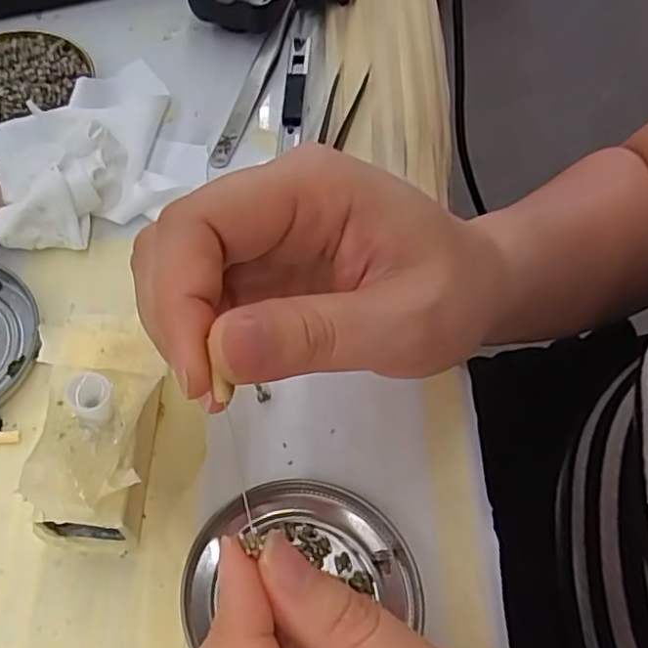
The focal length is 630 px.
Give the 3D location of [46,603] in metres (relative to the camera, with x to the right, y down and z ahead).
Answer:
(-0.097, 0.098, 0.200)

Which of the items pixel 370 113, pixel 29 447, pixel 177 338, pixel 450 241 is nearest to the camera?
pixel 177 338

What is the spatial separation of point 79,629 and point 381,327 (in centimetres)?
14.6

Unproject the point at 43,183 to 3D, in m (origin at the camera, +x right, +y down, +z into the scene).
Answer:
(-0.123, -0.060, 0.266)

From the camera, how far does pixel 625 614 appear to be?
285mm

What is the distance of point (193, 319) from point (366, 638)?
8.4 centimetres

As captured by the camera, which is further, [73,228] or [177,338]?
[73,228]

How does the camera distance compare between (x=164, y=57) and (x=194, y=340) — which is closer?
(x=194, y=340)

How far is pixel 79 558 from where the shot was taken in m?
0.209

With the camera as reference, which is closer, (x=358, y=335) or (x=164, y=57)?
(x=358, y=335)

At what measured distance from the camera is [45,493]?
17.8 centimetres

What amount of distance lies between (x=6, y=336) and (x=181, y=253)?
14.5 cm

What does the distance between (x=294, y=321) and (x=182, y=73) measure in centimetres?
24.0

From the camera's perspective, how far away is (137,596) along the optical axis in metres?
0.205

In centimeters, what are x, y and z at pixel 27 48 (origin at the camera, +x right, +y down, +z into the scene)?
(-15.6, -14.3, 32.6)

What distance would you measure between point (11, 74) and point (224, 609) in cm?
30.5

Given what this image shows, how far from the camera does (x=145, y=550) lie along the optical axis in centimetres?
21.4

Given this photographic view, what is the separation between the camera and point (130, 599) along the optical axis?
204mm

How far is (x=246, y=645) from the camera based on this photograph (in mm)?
130

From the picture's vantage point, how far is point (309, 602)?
5.56 inches

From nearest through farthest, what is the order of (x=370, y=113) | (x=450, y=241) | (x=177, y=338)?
(x=177, y=338) < (x=450, y=241) < (x=370, y=113)

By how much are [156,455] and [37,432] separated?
49 millimetres

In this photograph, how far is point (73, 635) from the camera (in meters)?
0.196
